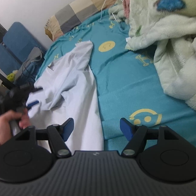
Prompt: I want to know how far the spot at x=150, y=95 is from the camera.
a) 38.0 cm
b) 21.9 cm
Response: b

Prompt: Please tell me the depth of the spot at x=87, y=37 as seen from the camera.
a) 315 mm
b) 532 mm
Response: b

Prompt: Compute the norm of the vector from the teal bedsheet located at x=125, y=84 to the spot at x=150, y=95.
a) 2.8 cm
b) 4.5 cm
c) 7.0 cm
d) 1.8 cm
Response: c

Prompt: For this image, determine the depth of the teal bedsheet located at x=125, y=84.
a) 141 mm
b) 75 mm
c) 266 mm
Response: c

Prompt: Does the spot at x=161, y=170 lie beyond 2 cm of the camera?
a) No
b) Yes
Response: b

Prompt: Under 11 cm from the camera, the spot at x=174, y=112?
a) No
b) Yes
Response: a

